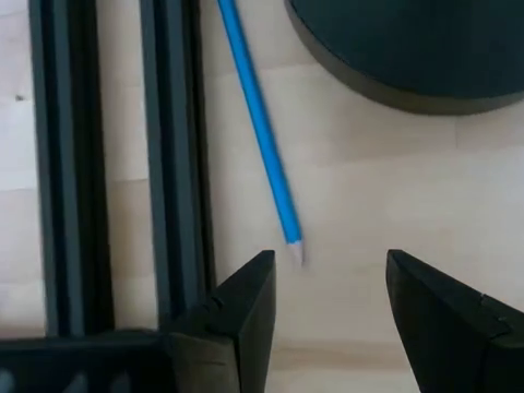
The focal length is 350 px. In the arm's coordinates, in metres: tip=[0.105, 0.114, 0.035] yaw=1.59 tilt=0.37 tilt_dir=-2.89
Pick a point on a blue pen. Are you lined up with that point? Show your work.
Blue pen: pixel (290, 218)
Going straight down, the gripper lands at: (332, 242)
Gap right in the picture ≈ -0.019 m
Gap up in the picture ≈ 0.010 m
Picture right, in the arm's axes = (cos(yaw), sin(yaw)) = (cos(1.59), sin(1.59)) = (-0.019, 1.000)
Picture up, in the arm's axes = (-sin(yaw), cos(yaw)) = (-1.000, -0.019)
Move = gap right · picture right + gap up · picture up = -0.019 · (-0.019, 1.000) + 0.010 · (-1.000, -0.019) = (-0.010, -0.019) m
Target = tip + move = (0.105, 0.114) + (-0.010, -0.019) = (0.095, 0.095) m
Distance to move = √((-0.010)² + (-0.019)²) = 0.021 m
Lined up (within 0.02 m)? 0.021 ≥ 0.02, so no
